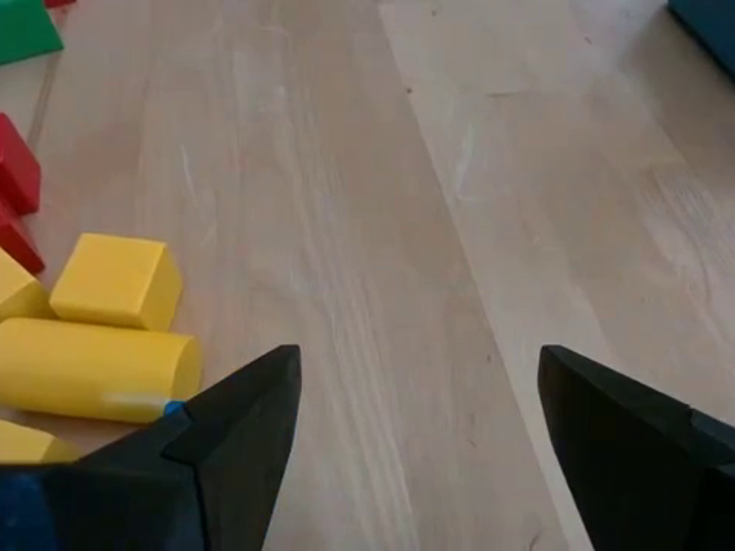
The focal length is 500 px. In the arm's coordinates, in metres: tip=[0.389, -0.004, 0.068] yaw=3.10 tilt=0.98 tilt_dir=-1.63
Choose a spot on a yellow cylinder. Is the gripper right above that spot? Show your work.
Yellow cylinder: at (88, 368)
Spot straight below the gripper: (400, 457)
Error right in the picture ≈ -0.098 m
Error up in the picture ≈ 0.017 m
Picture right, in the arm's axes = (cos(yaw), sin(yaw)) = (cos(3.10), sin(3.10)) = (-0.999, 0.042)
Picture up, in the arm's axes = (-sin(yaw), cos(yaw)) = (-0.042, -0.999)
Move = error right * picture right + error up * picture up = -0.098 * (-0.999, 0.042) + 0.017 * (-0.042, -0.999) = (0.097, -0.021) m
Goal = tip + move = (0.389, -0.004) + (0.097, -0.021) = (0.486, -0.025) m
Length of the move = sqrt(0.097^2 + (-0.021)^2) = 0.099 m
Lined up (within 0.02 m)? 0.099 >= 0.02, so no
